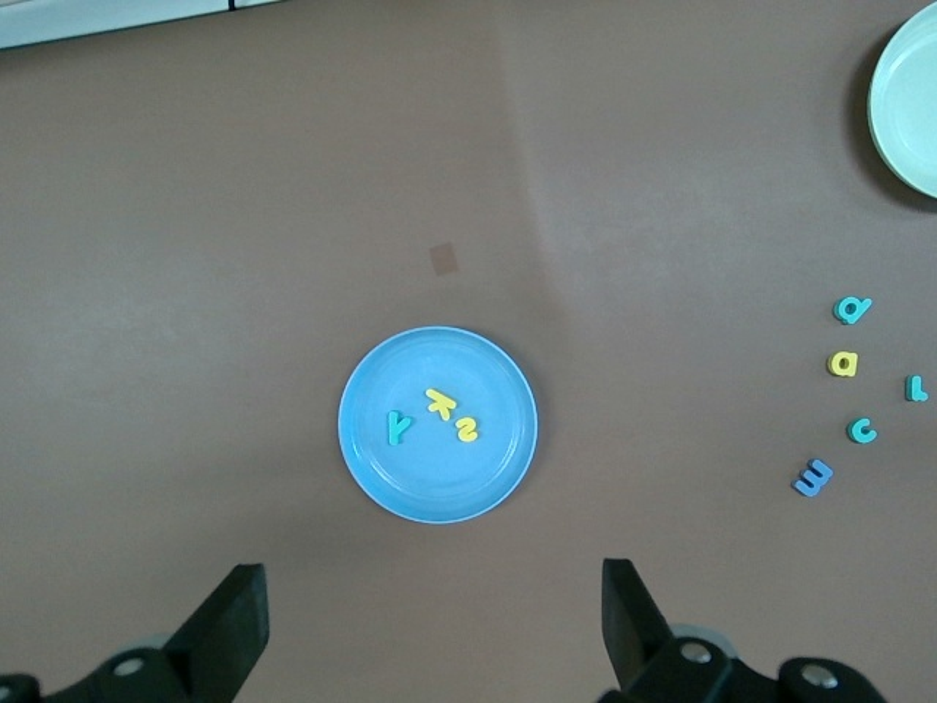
Distance from the fingertips to the blue plate seen at (439, 491): 42.5cm.
